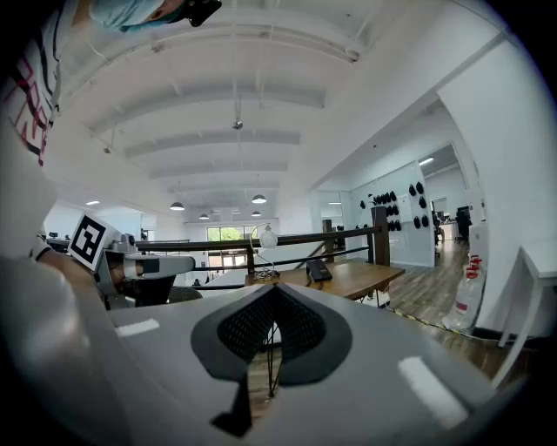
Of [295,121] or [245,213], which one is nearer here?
[295,121]

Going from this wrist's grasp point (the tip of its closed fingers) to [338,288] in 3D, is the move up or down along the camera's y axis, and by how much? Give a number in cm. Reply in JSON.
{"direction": "down", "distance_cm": 32.7}

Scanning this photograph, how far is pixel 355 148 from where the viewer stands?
1.746 metres

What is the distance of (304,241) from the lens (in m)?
1.286

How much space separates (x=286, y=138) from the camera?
3.695 m

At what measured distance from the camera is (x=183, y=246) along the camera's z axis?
3.510 ft

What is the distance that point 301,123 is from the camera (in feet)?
10.329

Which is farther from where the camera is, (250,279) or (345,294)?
(250,279)

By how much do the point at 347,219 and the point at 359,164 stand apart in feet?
6.410

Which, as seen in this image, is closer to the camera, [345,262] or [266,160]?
[345,262]

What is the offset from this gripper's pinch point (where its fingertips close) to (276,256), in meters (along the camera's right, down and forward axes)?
(0.014, 0.730, 2.635)

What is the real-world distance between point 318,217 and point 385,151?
9.172 feet

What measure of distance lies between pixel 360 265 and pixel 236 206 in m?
7.164

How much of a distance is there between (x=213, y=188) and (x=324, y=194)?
468.4cm

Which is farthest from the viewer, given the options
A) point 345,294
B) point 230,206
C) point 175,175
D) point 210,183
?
point 230,206

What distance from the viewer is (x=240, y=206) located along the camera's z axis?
7429mm

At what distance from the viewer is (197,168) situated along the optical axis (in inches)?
174.27

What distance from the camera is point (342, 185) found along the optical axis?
14.561 ft

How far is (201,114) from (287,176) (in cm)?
367.6

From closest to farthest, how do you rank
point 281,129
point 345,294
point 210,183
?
point 345,294 < point 281,129 < point 210,183

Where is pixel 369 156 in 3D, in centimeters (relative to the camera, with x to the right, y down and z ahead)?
(289.2, -196.1, 334.6)

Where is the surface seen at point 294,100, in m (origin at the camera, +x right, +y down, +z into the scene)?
(0.392, -2.504, 2.198)

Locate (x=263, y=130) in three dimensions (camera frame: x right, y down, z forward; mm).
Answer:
(-358, -2532, 3303)

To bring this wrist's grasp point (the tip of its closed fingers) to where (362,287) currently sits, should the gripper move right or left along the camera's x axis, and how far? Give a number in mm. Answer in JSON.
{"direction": "right", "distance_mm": 477}

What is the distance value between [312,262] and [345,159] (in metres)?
2.010

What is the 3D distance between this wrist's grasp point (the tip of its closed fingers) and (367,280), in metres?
0.858

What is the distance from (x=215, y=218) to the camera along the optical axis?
714.2 centimetres
